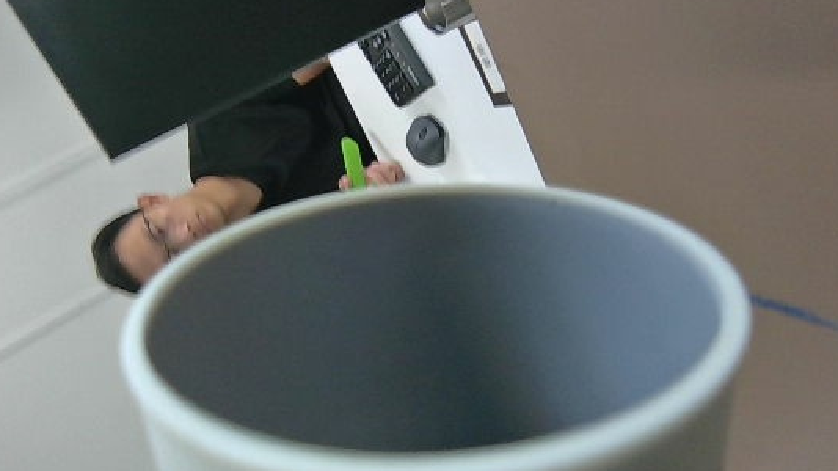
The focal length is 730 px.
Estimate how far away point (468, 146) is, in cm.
104.5
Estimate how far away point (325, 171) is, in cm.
149.9
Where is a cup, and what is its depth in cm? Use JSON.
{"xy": [455, 387], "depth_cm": 15.0}
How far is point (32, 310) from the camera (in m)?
2.29
